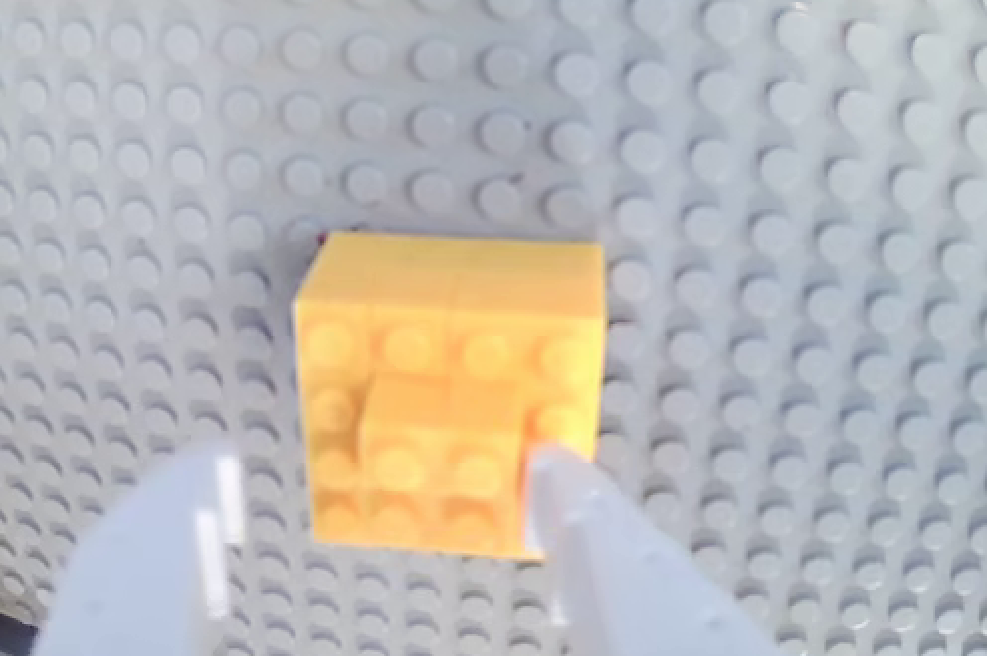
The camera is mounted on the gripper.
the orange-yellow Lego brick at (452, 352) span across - 3.2 cm
